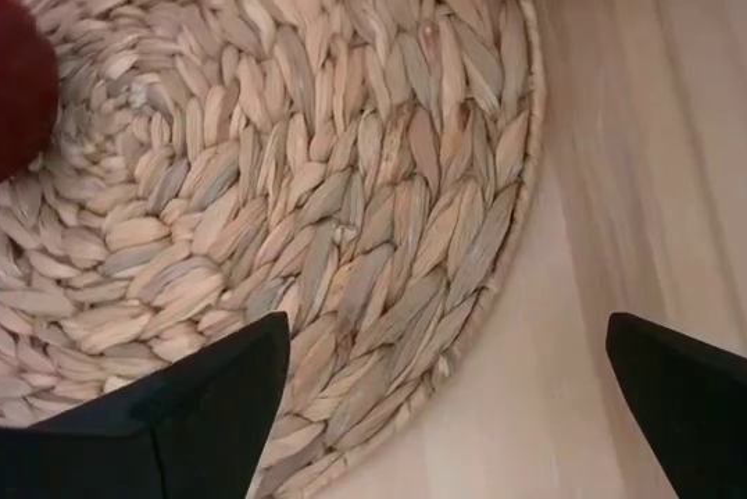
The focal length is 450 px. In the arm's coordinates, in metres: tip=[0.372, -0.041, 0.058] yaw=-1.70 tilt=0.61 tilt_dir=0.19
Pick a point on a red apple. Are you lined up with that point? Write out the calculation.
Red apple: pixel (14, 54)
Going straight down, the gripper lands at: (477, 334)
Error right in the picture ≈ -0.183 m
Error up in the picture ≈ 0.113 m
Picture right, in the arm's axes = (cos(yaw), sin(yaw)) = (cos(-1.70), sin(-1.70)) = (-0.129, -0.992)
Picture up, in the arm's axes = (-sin(yaw), cos(yaw)) = (0.992, -0.129)
Move = error right · picture right + error up · picture up = -0.183 · (-0.129, -0.992) + 0.113 · (0.992, -0.129) = (0.136, 0.167) m
Goal = tip + move = (0.372, -0.041) + (0.136, 0.167) = (0.508, 0.126) m
Distance to move = √(0.136² + 0.167²) = 0.215 m
Lined up (within 0.02 m)? 0.215 ≥ 0.02, so no
